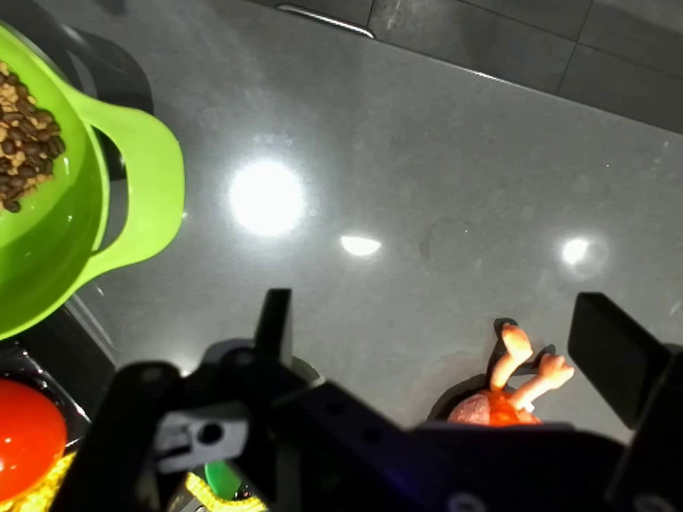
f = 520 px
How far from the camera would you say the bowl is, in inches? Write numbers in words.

Thirteen inches.

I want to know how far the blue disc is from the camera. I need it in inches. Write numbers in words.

Not visible.

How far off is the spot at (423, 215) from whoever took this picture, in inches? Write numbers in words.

Seventeen inches.

